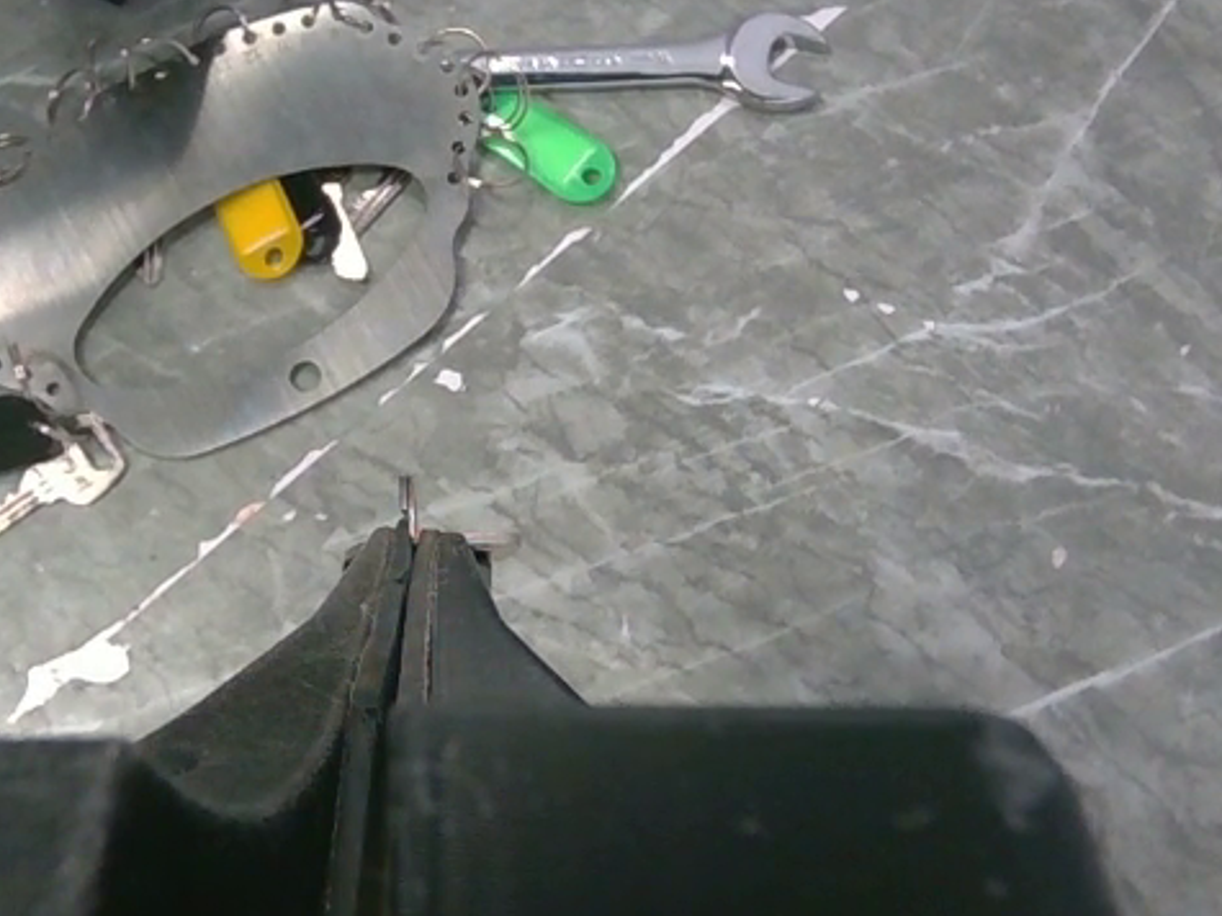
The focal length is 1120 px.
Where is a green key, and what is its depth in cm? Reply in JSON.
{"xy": [556, 150], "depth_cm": 34.0}
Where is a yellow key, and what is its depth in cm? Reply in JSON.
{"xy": [253, 225], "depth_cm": 33.6}
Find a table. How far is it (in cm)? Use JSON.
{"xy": [1156, 320], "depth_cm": 32.8}
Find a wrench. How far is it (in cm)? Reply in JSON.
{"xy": [657, 65], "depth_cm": 35.1}
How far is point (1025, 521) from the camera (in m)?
0.313
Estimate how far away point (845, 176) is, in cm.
34.2
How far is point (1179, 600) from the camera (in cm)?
30.6
